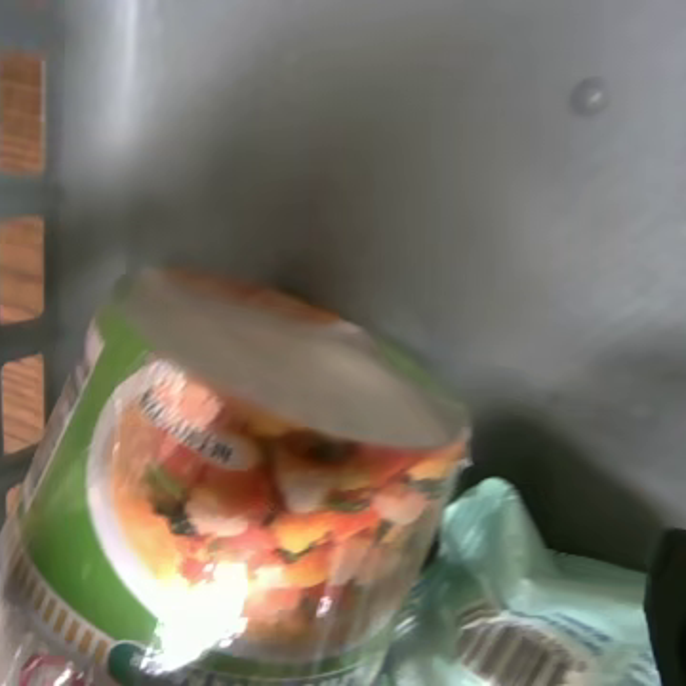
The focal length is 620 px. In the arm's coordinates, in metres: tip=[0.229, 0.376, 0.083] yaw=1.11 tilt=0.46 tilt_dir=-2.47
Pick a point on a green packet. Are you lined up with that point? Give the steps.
Green packet: at (523, 612)
Where the gripper would land: (304, 563)
Offset right in the image ≈ 0.031 m
Offset up in the image ≈ -0.022 m
Image right, in the arm's axes = (cos(yaw), sin(yaw)) = (cos(1.11), sin(1.11)) = (0.445, 0.896)
Image up, in the arm's axes = (-sin(yaw), cos(yaw)) = (-0.896, 0.445)
Move = offset right × image right + offset up × image up = 0.031 × (0.445, 0.896) + (-0.022) × (-0.896, 0.445) = (0.034, 0.018) m
Target = tip + move = (0.229, 0.376) + (0.034, 0.018) = (0.263, 0.394) m
Distance to move = √(0.034² + 0.018²) = 0.038 m
Lined up (within 0.02 m)? 0.038 ≥ 0.02, so no
